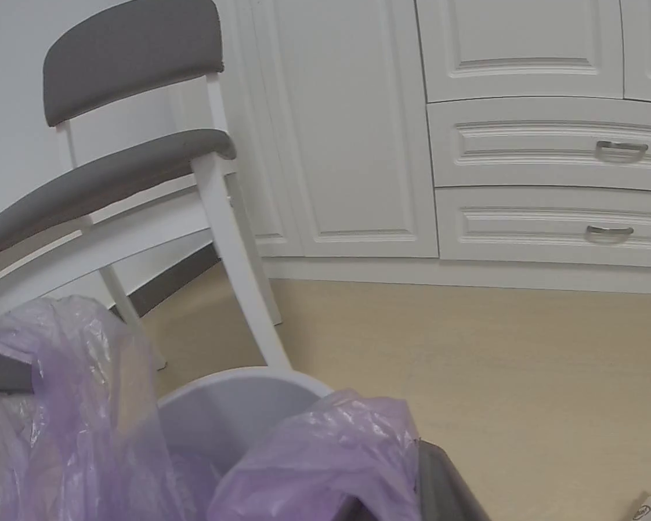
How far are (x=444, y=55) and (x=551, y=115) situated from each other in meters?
0.24

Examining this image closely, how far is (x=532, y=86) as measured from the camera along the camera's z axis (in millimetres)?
441

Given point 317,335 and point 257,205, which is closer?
point 317,335

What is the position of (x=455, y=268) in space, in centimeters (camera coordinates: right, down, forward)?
(32.5, 1.6, 70.6)

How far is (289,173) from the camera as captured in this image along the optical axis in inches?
32.05

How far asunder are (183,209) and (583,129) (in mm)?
664

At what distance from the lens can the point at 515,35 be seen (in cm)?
42.2

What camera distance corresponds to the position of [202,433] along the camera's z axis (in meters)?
0.26

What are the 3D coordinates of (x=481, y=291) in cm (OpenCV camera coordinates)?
(38.4, 7.3, 67.2)

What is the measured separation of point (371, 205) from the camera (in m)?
0.74

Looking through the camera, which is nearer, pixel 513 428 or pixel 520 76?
pixel 513 428

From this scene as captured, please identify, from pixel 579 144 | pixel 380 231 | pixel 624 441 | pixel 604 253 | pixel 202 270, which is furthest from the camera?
pixel 202 270

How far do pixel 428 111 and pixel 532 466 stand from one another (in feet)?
2.15

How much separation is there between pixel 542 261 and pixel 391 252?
37.8cm

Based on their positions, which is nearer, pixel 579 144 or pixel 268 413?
pixel 268 413

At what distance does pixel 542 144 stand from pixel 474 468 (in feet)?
1.93

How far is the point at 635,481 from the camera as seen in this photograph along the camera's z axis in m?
0.18

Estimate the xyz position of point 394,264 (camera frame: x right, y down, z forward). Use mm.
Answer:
(184, 10, 793)

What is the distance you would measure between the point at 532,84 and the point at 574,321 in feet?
1.62

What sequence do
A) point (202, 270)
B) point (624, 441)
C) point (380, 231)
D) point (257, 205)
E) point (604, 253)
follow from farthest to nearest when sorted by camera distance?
1. point (202, 270)
2. point (257, 205)
3. point (380, 231)
4. point (604, 253)
5. point (624, 441)

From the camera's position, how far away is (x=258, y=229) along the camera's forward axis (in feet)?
3.18

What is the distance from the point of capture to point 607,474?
0.21 metres

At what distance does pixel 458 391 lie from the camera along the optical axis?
43.0 centimetres
